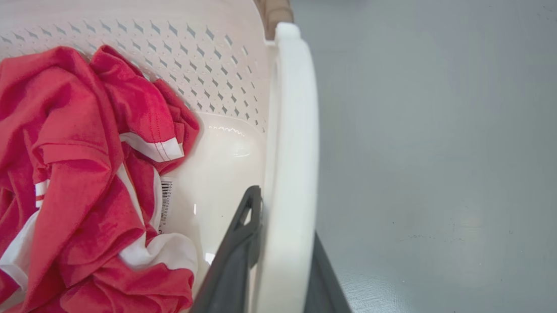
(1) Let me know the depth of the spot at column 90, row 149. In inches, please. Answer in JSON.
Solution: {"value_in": 5.7}
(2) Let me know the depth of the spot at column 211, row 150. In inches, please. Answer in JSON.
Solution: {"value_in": 8.3}
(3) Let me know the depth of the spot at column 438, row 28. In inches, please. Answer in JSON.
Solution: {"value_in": 9.1}
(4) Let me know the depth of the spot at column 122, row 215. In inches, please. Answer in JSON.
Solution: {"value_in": 6.1}
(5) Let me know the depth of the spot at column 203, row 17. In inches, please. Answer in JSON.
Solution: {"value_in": 4.6}
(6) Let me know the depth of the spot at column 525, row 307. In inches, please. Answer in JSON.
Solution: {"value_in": 6.9}
